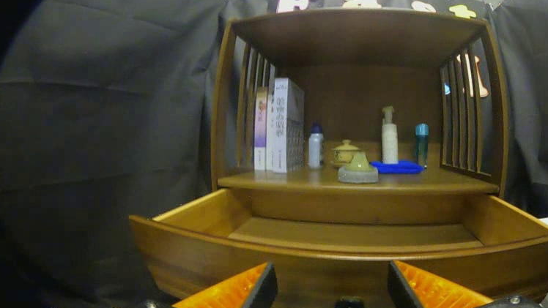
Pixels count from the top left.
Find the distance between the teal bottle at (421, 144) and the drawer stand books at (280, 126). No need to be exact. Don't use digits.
Fifteen inches
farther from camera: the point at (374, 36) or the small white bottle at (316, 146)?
The small white bottle at (316, 146)
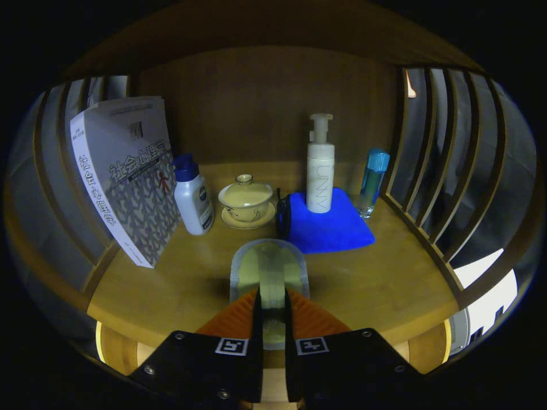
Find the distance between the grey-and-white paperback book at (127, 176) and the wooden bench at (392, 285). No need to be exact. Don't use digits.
Fourteen inches
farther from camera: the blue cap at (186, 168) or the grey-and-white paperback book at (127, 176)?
The blue cap
